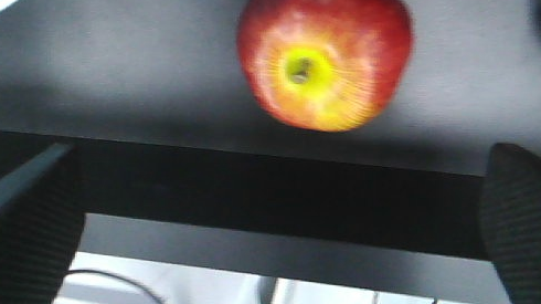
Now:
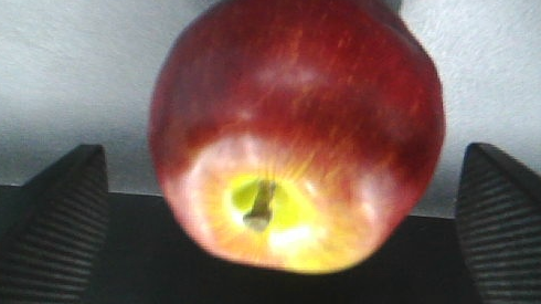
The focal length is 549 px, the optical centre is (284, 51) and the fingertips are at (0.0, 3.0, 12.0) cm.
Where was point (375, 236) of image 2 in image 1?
[369, 86]
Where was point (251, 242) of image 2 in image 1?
[294, 99]
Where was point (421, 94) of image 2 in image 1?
[395, 6]
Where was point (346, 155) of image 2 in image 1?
[350, 28]
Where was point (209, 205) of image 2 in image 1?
[271, 70]
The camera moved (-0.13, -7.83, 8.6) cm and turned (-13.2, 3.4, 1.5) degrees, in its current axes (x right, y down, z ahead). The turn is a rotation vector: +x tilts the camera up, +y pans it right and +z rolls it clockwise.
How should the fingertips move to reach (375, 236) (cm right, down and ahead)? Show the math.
Same point in image 1: (369, 86)
Lens distortion: small
Without the rotation = (369, 86) rotated by (13.2, -3.4, -1.5) degrees = (336, -43)
Shift in y = -43 - 236 = -279 px
Pixels from centre = -43 - 51 = -94 px
Depth = (focal length * move down - pixels from centre * move ahead) / shift = (549 * (-7.83) - (-94) * 8.6) / (-279) = (-4298.67 - (-808.4)) / (-279) = -3490.27 / (-279) = 12.5 cm
Right of the camera = (x - centre x) * depth / focal length = (375 - 284) * 12.5 / 549 = 2.1 cm
Down from the camera = (y - centre y) * depth / focal length = (236 - 51) * 12.5 / 549 = 4.2 cm
Offset = (right, down, depth) - fingertips = (2.1, 4.2, 12.5) - (0.0, 3.0, 12.0) = (2.1, 1.2, 0.5) cm
Between the fingers? maybe
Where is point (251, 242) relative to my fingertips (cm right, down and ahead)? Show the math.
Same point in image 1: (294, 99)
Lens distortion: small
Without the rotation = (294, 99) rotated by (13.2, -3.4, -1.5) degrees = (261, -28)
Shift in y = -28 - 242 = -270 px
Pixels from centre = -28 - 51 = -79 px
Depth = (focal length * move down - pixels from centre * move ahead) / shift = (549 * (-7.83) - (-79) * 8.6) / (-270) = (-4298.67 - (-679.4)) / (-270) = -3619.27 / (-270) = 13.4 cm
Right of the camera = (x - centre x) * depth / focal length = (251 - 284) * 13.4 / 549 = -0.8 cm
Down from the camera = (y - centre y) * depth / focal length = (242 - 51) * 13.4 / 549 = 4.7 cm
Offset = (right, down, depth) - fingertips = (-0.8, 4.7, 13.4) - (0.0, 3.0, 12.0) = (-0.8, 1.7, 1.4) cm
Between the fingers? no
